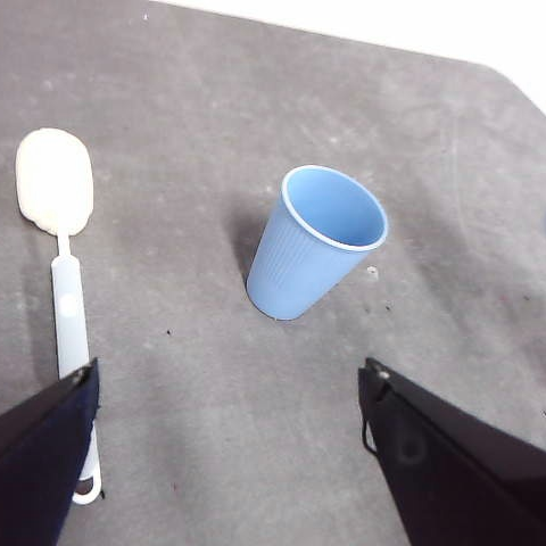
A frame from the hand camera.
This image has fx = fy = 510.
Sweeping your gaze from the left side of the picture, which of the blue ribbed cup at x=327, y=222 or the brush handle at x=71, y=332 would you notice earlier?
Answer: the brush handle
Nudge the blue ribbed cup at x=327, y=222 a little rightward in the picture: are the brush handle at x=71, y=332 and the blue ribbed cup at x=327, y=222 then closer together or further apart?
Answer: further apart
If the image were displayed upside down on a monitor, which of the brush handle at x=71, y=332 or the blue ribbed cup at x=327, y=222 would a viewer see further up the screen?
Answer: the brush handle
